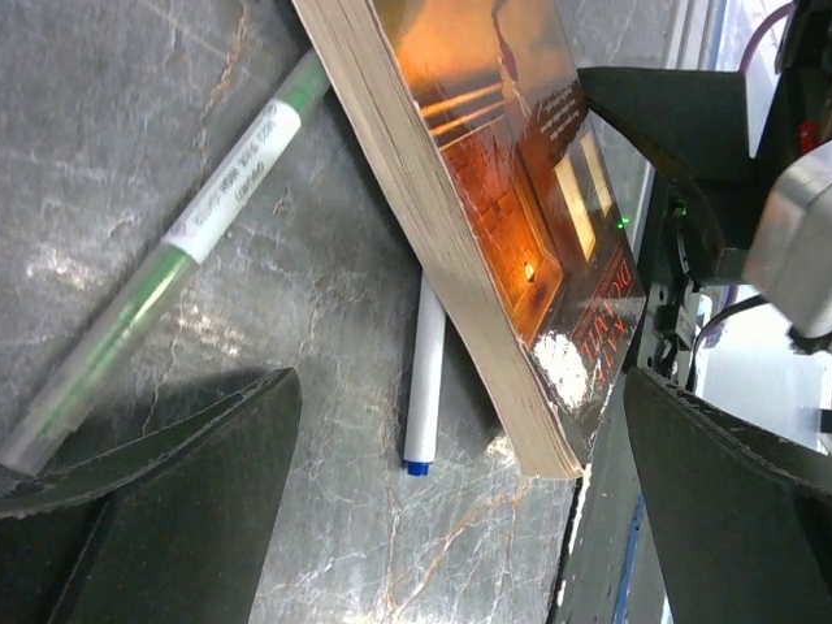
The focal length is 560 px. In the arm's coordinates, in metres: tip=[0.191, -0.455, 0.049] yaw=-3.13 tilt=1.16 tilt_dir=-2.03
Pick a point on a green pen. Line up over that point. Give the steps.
Green pen: at (60, 408)
Where the gripper would land: (369, 379)
Error right in the picture: about -0.081 m
Error up in the picture: about -0.003 m
Picture right, in the arm's axes = (cos(yaw), sin(yaw)) = (cos(-3.13), sin(-3.13)) = (-1.000, -0.012)
Picture up, in the arm's axes = (-sin(yaw), cos(yaw)) = (0.012, -1.000)
Move = error right * picture right + error up * picture up = -0.081 * (-1.000, -0.012) + (-0.003) * (0.012, -1.000) = (0.081, 0.004) m
Target = tip + move = (0.191, -0.455) + (0.081, 0.004) = (0.272, -0.451) m
Distance to move = sqrt(0.081^2 + 0.004^2) = 0.081 m
Lined up before the move (within 0.02 m)? 0.081 >= 0.02, so no
